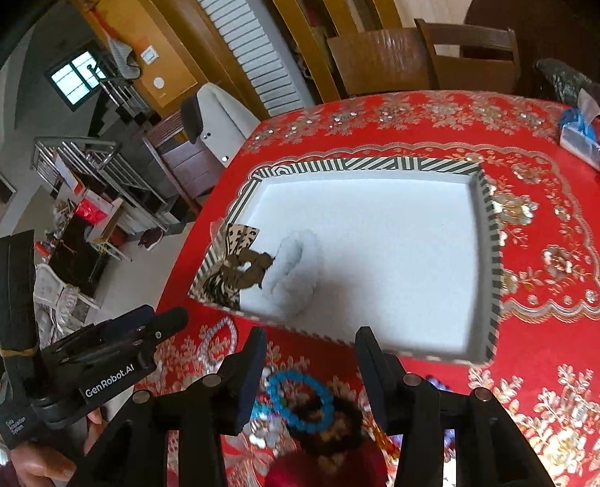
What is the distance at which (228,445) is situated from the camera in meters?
0.186

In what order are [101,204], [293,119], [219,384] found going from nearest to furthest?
[219,384]
[293,119]
[101,204]

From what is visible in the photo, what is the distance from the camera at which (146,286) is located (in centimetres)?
176.8

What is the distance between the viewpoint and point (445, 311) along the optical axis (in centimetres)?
18.8

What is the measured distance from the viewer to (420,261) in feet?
0.744

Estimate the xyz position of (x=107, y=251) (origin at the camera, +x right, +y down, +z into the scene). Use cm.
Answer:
(-225.8, 1.3, 224.5)

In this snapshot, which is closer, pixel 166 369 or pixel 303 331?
pixel 303 331

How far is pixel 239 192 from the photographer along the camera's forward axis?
0.441 metres

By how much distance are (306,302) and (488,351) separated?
177mm

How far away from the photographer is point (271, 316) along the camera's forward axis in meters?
0.258

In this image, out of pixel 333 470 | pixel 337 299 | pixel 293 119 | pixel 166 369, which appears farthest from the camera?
pixel 293 119

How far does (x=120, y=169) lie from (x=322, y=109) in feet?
6.590

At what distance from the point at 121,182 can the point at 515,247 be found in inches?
98.57

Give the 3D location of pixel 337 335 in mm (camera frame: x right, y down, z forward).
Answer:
(35, 86, 218)

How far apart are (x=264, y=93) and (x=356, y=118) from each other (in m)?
0.761

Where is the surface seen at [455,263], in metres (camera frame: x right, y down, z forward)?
(0.154, 0.016, 0.209)

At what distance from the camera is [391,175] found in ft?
0.986

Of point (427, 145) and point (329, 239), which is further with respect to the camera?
point (427, 145)

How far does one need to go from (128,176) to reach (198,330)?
2.170 meters

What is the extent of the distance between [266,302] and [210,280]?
0.074 meters

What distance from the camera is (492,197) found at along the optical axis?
9.19 inches

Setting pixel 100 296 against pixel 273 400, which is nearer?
pixel 273 400

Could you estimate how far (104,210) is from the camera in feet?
6.460
